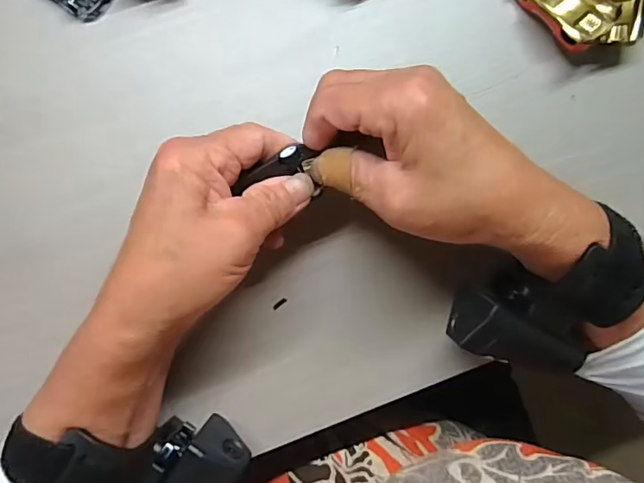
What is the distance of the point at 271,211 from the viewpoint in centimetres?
22.9

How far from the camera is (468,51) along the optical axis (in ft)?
0.973

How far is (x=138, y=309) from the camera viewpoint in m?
0.211

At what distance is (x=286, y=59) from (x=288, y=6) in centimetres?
3.4

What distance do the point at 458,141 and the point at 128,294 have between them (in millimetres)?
152

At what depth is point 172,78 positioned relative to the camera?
0.935ft

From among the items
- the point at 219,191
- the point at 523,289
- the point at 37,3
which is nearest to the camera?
the point at 219,191

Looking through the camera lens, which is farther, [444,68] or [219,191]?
[444,68]

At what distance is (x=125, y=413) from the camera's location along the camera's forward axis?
234 millimetres

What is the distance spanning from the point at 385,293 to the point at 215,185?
0.123 m

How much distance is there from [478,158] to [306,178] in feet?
0.286

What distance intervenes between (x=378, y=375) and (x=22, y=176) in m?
0.231

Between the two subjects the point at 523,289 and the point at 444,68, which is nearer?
the point at 523,289

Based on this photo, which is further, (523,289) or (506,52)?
(506,52)

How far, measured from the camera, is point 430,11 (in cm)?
29.4

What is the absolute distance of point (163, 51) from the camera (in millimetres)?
284

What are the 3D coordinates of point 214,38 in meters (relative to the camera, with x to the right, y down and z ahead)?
(-0.065, -0.123, 0.288)

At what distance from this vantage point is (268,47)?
29.2 cm

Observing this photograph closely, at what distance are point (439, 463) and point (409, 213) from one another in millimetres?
130

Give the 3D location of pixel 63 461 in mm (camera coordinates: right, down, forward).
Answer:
(-109, 92, 219)

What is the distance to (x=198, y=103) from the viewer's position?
28.7 cm

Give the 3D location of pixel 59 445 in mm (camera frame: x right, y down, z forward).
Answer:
(-110, 85, 218)

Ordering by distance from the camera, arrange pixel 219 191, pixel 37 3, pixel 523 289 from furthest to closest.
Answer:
1. pixel 37 3
2. pixel 523 289
3. pixel 219 191
